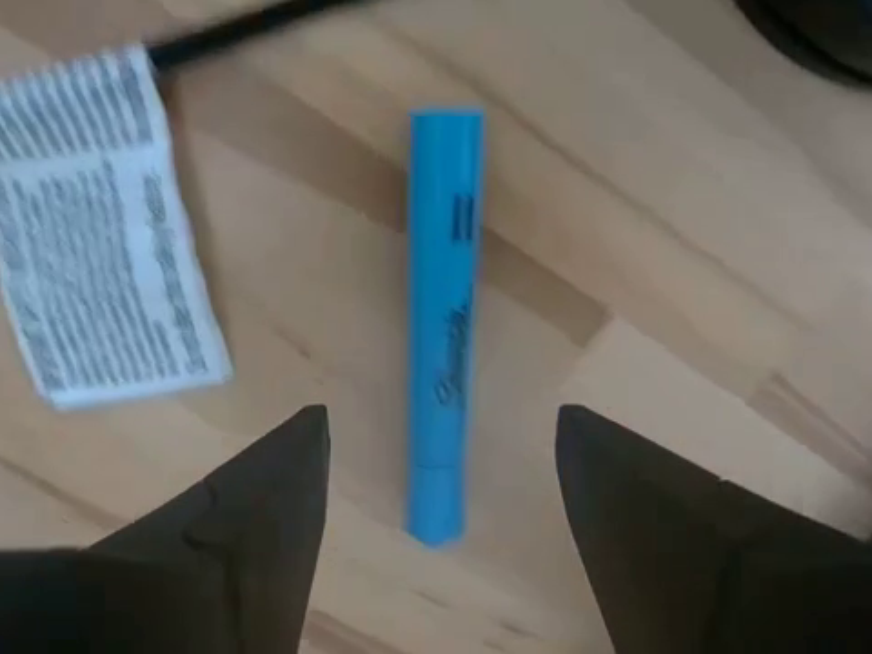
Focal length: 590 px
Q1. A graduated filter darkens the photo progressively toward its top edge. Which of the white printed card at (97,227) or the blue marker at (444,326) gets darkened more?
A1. The white printed card.

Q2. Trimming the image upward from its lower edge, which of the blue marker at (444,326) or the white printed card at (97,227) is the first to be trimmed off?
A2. The blue marker.

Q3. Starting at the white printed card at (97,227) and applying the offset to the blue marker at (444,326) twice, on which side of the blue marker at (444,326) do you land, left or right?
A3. Right.

